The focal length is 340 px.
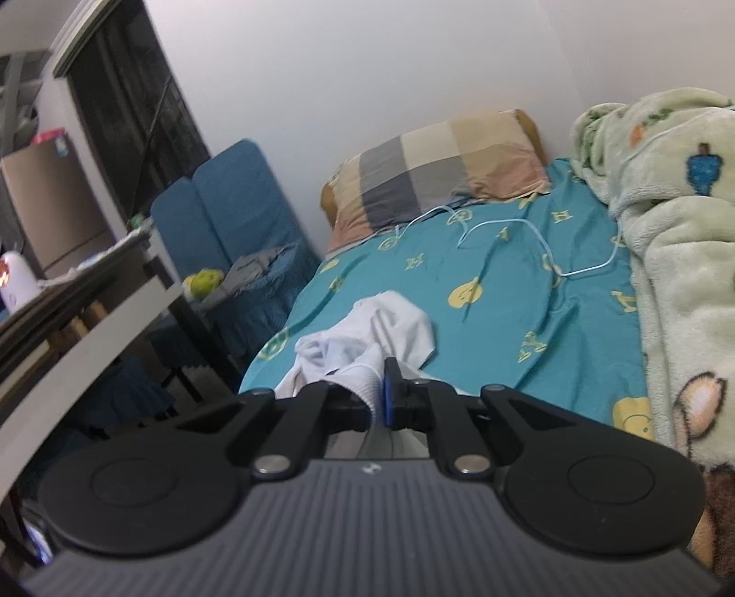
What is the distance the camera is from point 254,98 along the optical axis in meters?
1.23

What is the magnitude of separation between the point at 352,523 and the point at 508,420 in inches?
1.74

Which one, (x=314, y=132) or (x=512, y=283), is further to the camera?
(x=314, y=132)

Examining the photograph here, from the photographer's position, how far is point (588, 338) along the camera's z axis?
1.216 ft

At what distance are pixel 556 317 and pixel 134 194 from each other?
2.12 m

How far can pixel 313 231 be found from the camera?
4.863ft

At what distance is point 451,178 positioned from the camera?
3.186ft

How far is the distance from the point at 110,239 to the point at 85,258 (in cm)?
24.4

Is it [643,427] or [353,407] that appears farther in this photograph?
[643,427]

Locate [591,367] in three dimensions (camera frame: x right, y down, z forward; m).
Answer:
(0.255, 0.094, 0.333)

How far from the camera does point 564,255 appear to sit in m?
0.53

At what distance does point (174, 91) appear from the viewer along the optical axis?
1.28 m

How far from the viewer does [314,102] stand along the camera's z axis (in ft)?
3.97

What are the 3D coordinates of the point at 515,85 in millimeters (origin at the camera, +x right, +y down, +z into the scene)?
(534, -754, 1044)

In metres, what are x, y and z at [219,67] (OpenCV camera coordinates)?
(-0.678, -0.962, 1.168)

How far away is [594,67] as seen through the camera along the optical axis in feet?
2.60

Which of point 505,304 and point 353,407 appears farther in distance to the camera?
point 505,304

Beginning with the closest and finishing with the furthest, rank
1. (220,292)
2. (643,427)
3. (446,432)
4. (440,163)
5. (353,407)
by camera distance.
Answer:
(446,432) → (353,407) → (643,427) → (440,163) → (220,292)

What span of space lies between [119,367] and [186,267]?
1.962 ft

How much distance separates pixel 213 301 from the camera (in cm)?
114.0

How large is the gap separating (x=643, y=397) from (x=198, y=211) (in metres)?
1.61

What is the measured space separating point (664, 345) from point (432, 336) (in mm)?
310

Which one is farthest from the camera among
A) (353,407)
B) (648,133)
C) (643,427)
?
(648,133)
